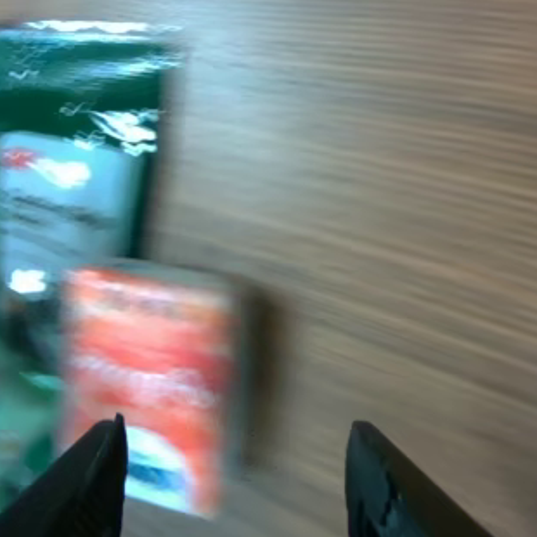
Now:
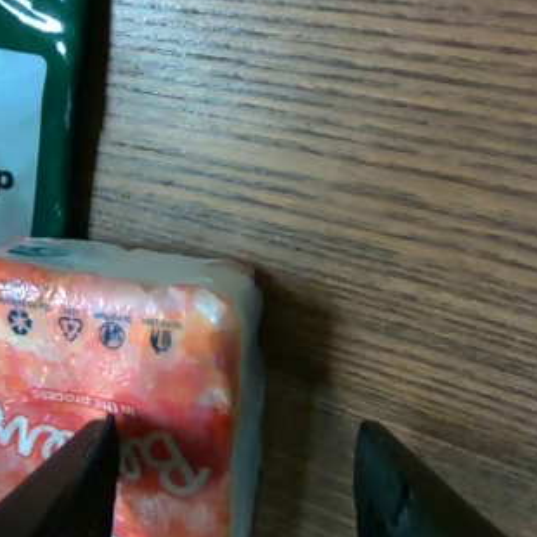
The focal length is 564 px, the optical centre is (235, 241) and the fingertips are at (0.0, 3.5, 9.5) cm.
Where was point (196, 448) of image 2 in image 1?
[207, 380]
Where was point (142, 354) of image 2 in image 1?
[178, 323]
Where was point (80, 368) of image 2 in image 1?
[142, 330]
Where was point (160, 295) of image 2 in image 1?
[189, 291]
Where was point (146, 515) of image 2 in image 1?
[175, 418]
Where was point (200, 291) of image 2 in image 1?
[217, 291]
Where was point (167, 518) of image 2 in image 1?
[188, 420]
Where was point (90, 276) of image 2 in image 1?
[151, 279]
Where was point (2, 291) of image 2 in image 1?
[99, 286]
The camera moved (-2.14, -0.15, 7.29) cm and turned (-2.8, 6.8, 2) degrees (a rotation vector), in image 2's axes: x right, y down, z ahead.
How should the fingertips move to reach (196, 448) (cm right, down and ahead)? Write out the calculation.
Same point in image 1: (207, 380)
Lens distortion: small
Corrected for the turn = (207, 380) rotated by (2.8, -6.8, -2) degrees = (144, 355)
Shift in y = 355 − 448 = -93 px
Pixels from centre = 355 − 241 = 114 px
Depth = (focal length × move down − pixels from centre × move ahead) / shift = (564 × (-0.15) − 114 × 7.29) / (-93) = (-84.6 − 831.06) / (-93) = -915.66 / (-93) = 9.8 cm
Right of the camera = (x − centre x) × depth / focal length = (196 − 235) × 9.8 / 564 = -0.7 cm
Down from the camera = (y − centre y) × depth / focal length = (448 − 241) × 9.8 / 564 = 3.6 cm
Offset = (right, down, depth) − fingertips = (-0.7, 3.6, 9.8) − (0.0, 3.5, 9.5) = (-0.7, 0.1, 0.3) cm
Between the fingers? yes
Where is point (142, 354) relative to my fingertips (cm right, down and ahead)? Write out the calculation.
Same point in image 1: (178, 323)
Lens distortion: small
Corrected for the turn = (178, 323) rotated by (2.8, -6.8, -2) degrees = (112, 299)
Shift in y = 299 − 354 = -55 px
Pixels from centre = 299 − 241 = 58 px
Depth = (focal length × move down − pixels from centre × move ahead) / shift = (564 × (-0.15) − 58 × 7.29) / (-55) = (-84.6 − 422.82) / (-55) = -507.42 / (-55) = 9.2 cm
Right of the camera = (x − centre x) × depth / focal length = (142 − 235) × 9.2 / 564 = -1.5 cm
Down from the camera = (y − centre y) × depth / focal length = (354 − 241) × 9.2 / 564 = 1.8 cm
Offset = (right, down, depth) − fingertips = (-1.5, 1.8, 9.2) − (0.0, 3.5, 9.5) = (-1.5, -1.7, -0.3) cm
Between the fingers? maybe
